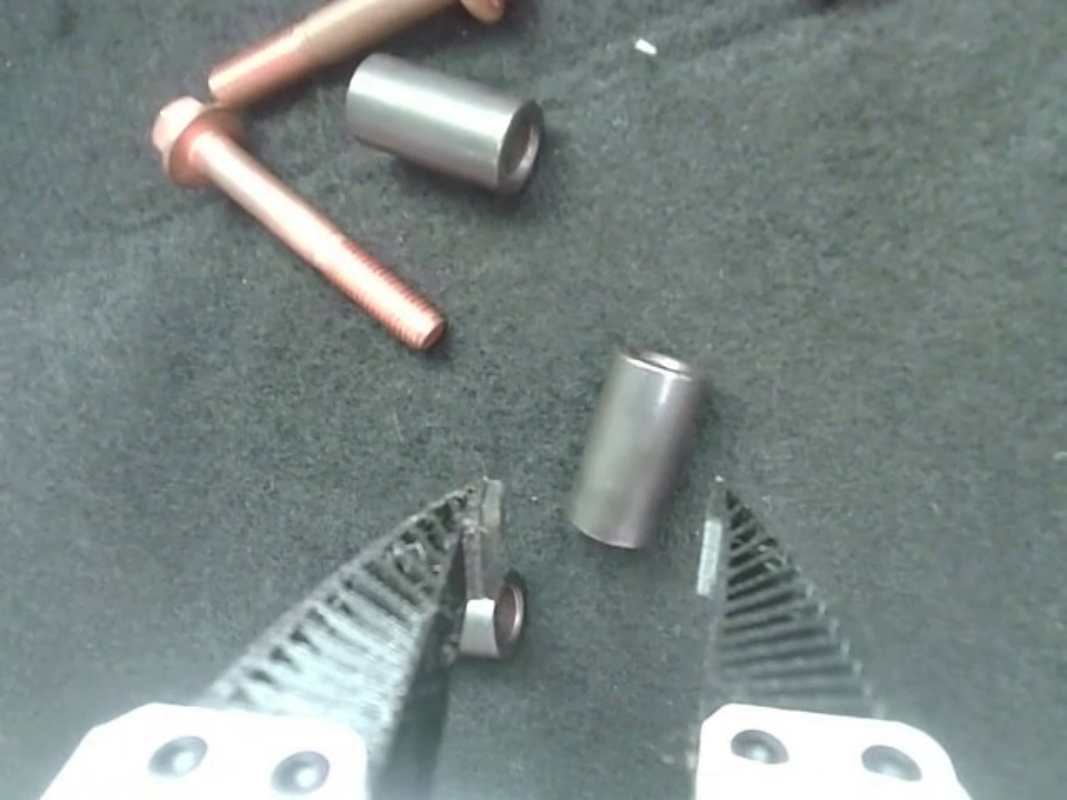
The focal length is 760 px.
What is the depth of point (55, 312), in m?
0.233
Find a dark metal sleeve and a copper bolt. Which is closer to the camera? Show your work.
Dark metal sleeve: at (454, 125), depth ≈ 14.7 cm
Copper bolt: at (194, 134), depth ≈ 17.6 cm
Depths: 14.7 < 17.6
Answer: dark metal sleeve
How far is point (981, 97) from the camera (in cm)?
12.5
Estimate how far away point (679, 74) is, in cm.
14.5
